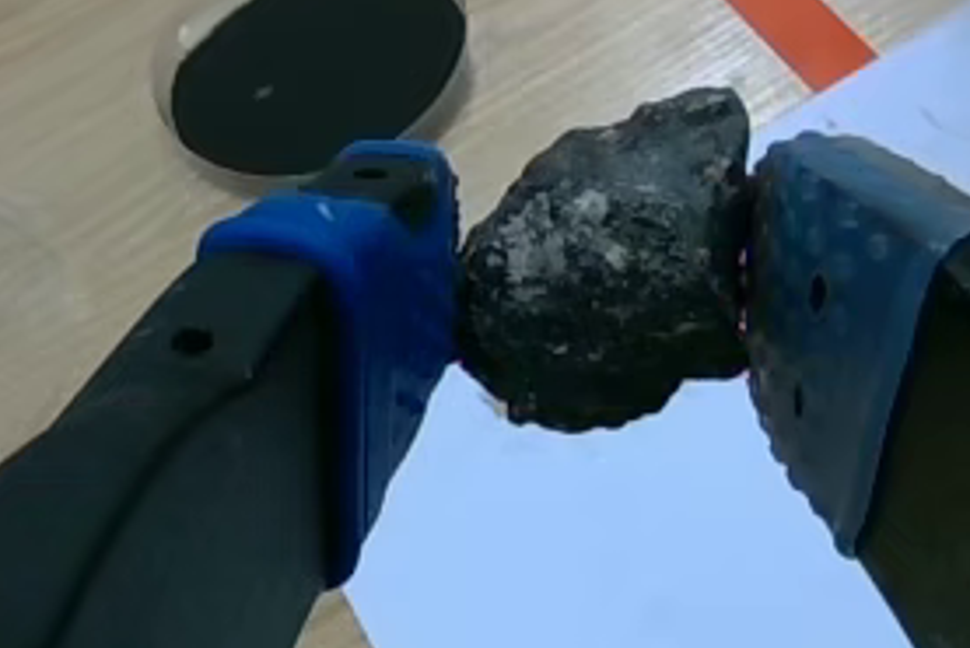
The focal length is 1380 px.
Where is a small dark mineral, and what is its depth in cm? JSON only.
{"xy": [600, 278], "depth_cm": 13.1}
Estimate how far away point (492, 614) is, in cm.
29.6
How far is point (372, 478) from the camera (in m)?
0.127
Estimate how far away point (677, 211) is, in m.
0.132
